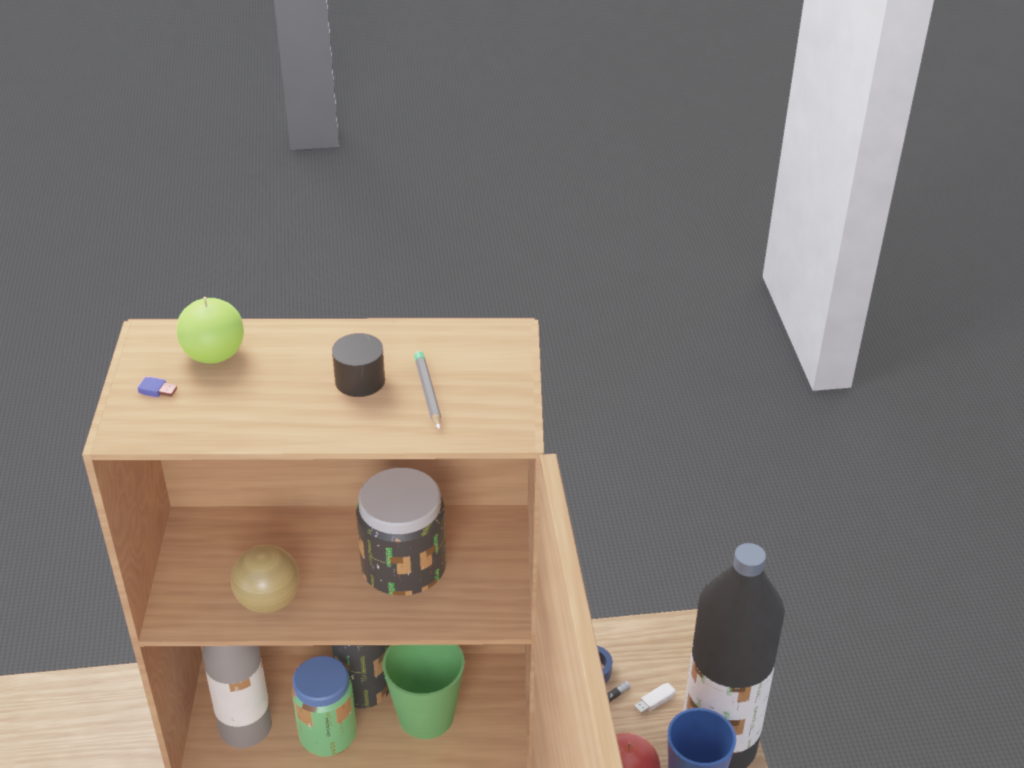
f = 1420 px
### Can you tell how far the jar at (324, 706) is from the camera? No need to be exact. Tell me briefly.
About 1.5 metres.

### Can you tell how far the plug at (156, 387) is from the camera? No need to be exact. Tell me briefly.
About 1.3 metres.

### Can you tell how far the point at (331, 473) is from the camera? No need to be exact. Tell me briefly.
About 1.5 metres.

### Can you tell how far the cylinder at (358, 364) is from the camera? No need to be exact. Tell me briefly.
About 1.3 metres.

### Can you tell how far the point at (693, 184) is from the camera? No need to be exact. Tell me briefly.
About 3.6 metres.

